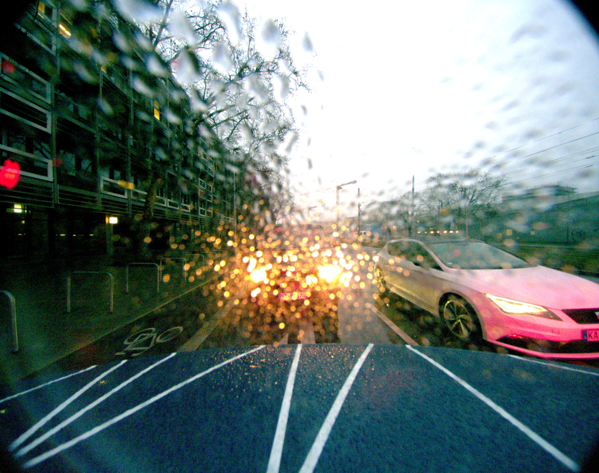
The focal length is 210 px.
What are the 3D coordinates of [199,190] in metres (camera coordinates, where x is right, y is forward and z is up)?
(-13.73, 28.65, 6.54)

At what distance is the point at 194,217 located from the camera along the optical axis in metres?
28.6

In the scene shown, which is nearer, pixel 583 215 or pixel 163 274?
pixel 163 274

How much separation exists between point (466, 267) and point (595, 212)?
4505 centimetres

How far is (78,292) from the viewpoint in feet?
20.9

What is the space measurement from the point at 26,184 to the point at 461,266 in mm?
17459

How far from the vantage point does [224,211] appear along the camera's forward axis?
1760 inches

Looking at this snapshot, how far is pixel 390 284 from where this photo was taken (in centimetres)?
488

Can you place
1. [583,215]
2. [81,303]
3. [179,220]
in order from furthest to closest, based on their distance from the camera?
[583,215]
[179,220]
[81,303]

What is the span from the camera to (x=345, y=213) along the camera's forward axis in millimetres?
43044

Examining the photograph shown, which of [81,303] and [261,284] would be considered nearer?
[261,284]

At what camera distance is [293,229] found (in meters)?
5.50

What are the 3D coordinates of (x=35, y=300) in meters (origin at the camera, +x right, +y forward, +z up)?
(-7.03, 5.58, -1.63)

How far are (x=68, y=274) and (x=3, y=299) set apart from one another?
3.80 metres

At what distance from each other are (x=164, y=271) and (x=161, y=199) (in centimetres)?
1319

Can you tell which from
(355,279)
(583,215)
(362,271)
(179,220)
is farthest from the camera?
(583,215)

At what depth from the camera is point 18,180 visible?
9.62 m

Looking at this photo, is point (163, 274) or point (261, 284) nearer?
point (261, 284)

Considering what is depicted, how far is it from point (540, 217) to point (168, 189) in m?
57.2

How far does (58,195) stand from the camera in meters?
11.2

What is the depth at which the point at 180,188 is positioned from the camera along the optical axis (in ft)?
77.5

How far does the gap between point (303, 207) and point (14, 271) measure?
185 feet

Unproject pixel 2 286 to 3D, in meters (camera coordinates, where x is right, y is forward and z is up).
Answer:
(-9.72, 6.85, -1.56)
